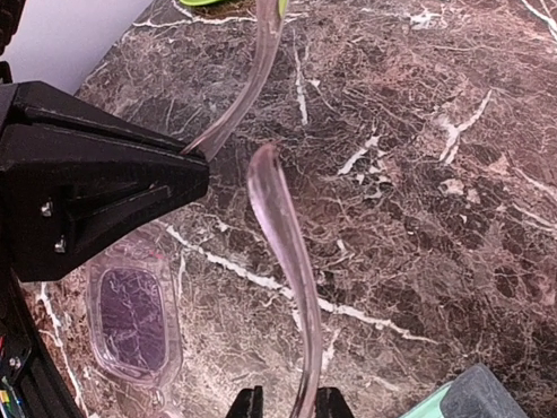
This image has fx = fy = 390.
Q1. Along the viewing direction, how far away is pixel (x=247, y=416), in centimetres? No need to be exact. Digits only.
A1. 8

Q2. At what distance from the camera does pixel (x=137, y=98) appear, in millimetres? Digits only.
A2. 409

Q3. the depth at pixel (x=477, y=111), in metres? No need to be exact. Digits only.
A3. 0.24

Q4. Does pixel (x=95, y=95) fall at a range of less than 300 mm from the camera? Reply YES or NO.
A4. NO

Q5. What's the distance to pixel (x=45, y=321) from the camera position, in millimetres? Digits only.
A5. 345

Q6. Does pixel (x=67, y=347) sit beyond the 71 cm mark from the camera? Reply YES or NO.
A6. NO

